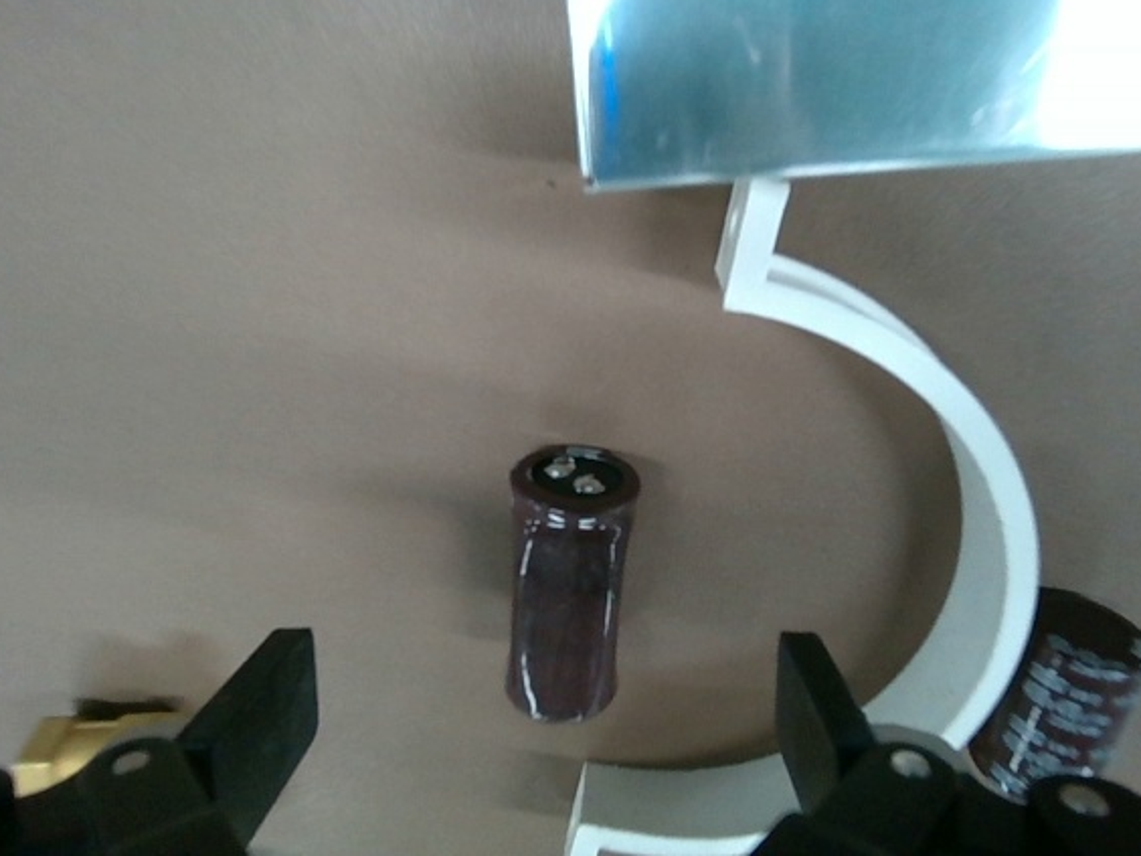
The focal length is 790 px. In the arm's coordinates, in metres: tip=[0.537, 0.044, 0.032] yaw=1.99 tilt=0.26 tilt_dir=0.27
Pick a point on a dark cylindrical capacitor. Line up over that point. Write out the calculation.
Dark cylindrical capacitor: at (569, 583)
Spot straight below the gripper: (552, 624)
Offset right in the picture ≈ 0.004 m
Offset up in the picture ≈ 0.011 m
Picture right, in the arm's axes = (cos(yaw), sin(yaw)) = (cos(1.99), sin(1.99)) = (-0.407, 0.913)
Picture up, in the arm's axes = (-sin(yaw), cos(yaw)) = (-0.913, -0.407)
Move = offset right × picture right + offset up × picture up = 0.004 × (-0.407, 0.913) + 0.011 × (-0.913, -0.407) = (-0.012, -0.001) m
Goal = tip + move = (0.537, 0.044) + (-0.012, -0.001) = (0.525, 0.043) m
Length of the move = √((-0.012)² + (-0.001)²) = 0.012 m
Already lined up (within 0.02 m)? 0.012 < 0.02, so yes
